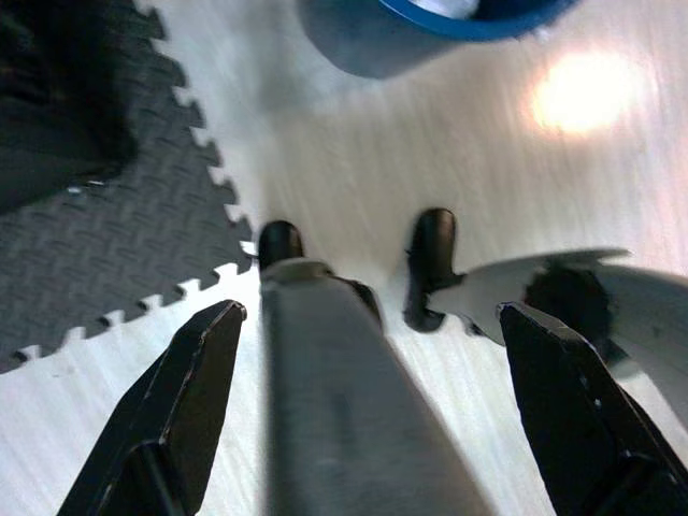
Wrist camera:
Q1. What is the distance between the camera and the spot at pixel column 427, row 152?
A1. 625 mm.

Q2. How far does the spot at pixel column 122, row 317 lie from the point of view of this shot?
A2. 613 mm.

Q3. What's the depth of the spot at pixel column 432, row 362 in this frame?
A3. 689 mm.

